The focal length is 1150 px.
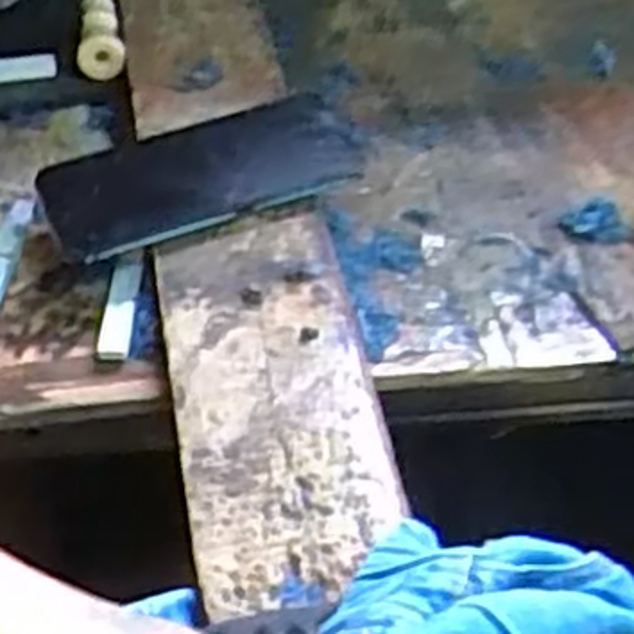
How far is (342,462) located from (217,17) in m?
0.357

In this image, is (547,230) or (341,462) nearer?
(341,462)

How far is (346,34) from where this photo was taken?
0.793 meters

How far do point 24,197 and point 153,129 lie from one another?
0.083m

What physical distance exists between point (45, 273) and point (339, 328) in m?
0.172

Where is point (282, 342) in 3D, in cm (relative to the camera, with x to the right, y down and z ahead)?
(-1.7, 1.3, 55.8)

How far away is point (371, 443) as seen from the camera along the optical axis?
518 mm

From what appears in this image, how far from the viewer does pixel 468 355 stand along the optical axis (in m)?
0.586

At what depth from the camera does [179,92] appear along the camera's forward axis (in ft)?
2.253

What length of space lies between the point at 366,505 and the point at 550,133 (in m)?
0.317

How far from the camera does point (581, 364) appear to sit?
23.13 inches

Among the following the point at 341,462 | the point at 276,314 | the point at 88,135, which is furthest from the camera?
the point at 88,135

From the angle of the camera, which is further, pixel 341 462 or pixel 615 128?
pixel 615 128

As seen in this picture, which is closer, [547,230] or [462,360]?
[462,360]

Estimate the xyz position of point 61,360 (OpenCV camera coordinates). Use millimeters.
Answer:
(-130, 22, 580)

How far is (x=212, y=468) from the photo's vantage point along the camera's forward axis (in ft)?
1.671

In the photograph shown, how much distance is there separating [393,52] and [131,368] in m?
0.319

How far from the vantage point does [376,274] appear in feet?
2.053

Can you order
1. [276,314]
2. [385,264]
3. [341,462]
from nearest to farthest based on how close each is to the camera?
[341,462]
[276,314]
[385,264]

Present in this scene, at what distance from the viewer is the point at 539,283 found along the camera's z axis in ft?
2.052

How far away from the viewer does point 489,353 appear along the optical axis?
0.589m

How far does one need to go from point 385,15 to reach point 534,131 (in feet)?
0.499

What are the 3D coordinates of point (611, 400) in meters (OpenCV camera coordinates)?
(0.167, 0.048, 0.664)
